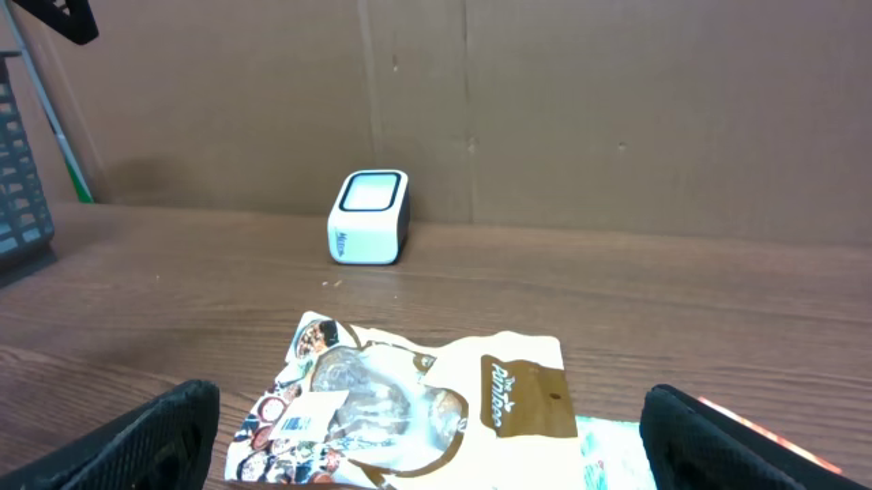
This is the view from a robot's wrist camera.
Horizontally, the snack bag at <386, 413> is offset from the gripper to the left.
Looking down the gripper's axis, the fingertips are behind the snack bag at <386, 413> by 158 mm.
From the hand camera's perspective, the snack bag at <386, 413> is offset from the gripper centerline by 164 mm down.
